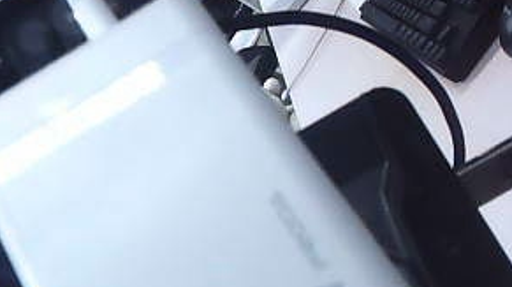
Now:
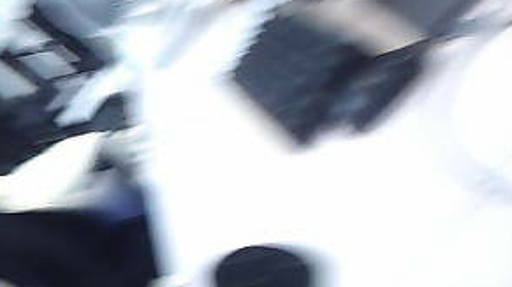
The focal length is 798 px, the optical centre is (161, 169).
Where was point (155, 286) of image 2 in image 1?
hidden
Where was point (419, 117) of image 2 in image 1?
out of view
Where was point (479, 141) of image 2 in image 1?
out of view
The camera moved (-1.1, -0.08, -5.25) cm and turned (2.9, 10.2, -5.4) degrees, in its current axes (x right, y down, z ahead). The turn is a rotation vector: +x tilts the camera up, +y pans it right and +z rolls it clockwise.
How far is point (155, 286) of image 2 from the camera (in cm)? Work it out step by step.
Match in image 1: hidden, so can't triangulate
Depth ≈ 196.9 cm
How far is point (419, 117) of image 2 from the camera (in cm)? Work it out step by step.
Match in image 1: out of view, so can't triangulate
Depth ≈ 76.0 cm
